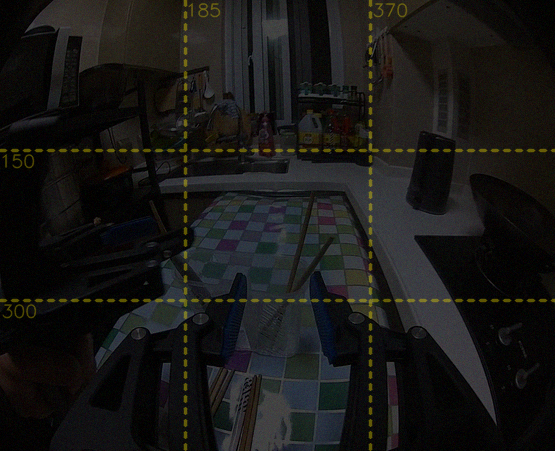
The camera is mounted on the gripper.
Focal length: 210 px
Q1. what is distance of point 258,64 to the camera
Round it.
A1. 112 cm

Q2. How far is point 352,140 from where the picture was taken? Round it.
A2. 109 cm

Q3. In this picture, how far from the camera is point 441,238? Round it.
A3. 42 cm

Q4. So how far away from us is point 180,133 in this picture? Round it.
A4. 109 cm

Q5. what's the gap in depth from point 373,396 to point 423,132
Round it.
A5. 41 cm

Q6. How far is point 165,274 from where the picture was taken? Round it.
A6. 43 cm

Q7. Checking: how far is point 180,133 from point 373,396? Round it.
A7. 135 cm

